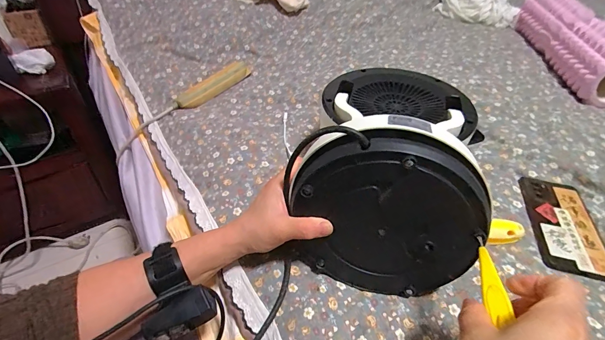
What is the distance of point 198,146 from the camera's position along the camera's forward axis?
0.550m

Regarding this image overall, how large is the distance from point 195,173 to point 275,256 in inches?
8.31

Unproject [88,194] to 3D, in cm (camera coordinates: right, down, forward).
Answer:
(-66.0, 7.6, 96.3)

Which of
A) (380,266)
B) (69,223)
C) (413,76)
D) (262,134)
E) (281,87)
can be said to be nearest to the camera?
(380,266)

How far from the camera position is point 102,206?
998mm

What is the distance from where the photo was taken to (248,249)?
0.358 meters

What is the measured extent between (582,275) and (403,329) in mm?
229

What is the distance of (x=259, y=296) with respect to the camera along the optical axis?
1.227ft

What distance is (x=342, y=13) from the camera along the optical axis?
2.984 ft

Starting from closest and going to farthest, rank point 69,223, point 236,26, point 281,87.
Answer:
point 281,87 < point 236,26 < point 69,223

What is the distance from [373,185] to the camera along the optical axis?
0.985 feet

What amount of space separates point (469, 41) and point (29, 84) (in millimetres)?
1170

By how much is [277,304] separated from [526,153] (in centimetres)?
47.4

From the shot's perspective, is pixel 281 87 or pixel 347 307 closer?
pixel 347 307

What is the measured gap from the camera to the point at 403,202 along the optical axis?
0.996 feet

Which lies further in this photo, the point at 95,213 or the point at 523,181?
the point at 95,213

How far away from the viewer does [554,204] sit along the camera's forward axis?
0.469m

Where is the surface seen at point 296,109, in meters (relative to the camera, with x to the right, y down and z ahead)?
(-0.013, -0.121, 0.638)

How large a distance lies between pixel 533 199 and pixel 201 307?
479mm

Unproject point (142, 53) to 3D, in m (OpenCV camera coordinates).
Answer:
(-0.390, -0.284, 0.765)

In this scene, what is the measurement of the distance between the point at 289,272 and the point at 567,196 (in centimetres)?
42.2

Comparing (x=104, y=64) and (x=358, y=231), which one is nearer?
(x=358, y=231)

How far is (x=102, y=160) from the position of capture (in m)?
0.925
